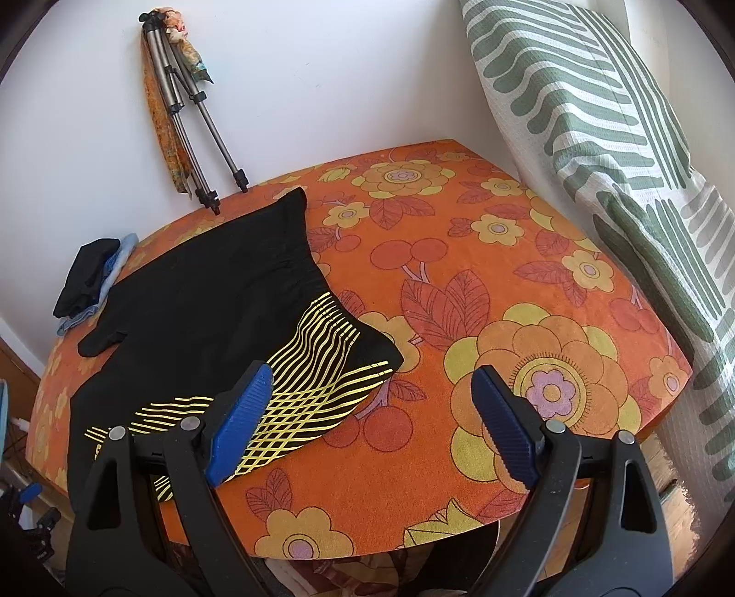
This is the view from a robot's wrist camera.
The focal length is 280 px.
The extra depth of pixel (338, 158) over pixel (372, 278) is 289 mm.
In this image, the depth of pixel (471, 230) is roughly 318 mm.
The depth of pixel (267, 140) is 514 mm.
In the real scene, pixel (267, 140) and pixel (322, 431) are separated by 565 mm, point to point.
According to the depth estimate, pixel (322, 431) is 178 mm from the camera.
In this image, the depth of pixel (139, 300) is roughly 334 mm.
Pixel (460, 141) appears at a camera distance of 584 mm.
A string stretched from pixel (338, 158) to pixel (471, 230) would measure 389 mm.
